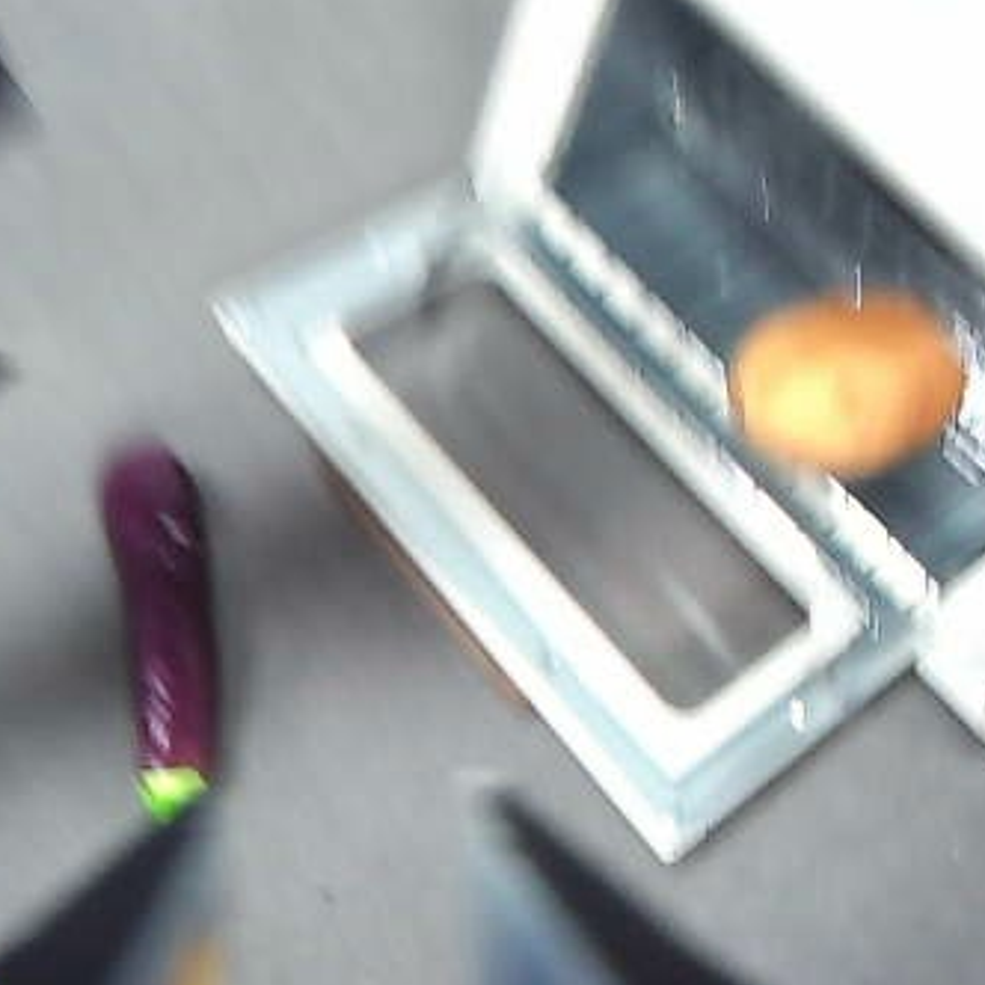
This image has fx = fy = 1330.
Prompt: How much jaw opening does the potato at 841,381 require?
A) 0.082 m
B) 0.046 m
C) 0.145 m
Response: A

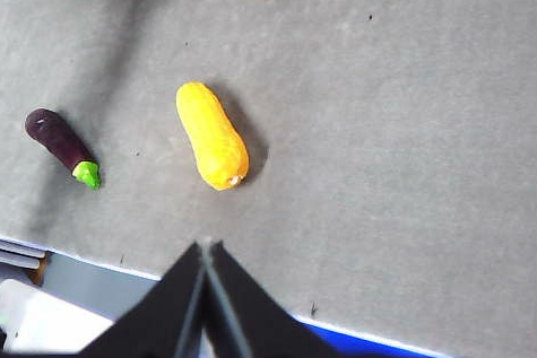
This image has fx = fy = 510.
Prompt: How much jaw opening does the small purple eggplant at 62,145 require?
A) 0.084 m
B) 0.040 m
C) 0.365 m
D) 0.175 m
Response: B

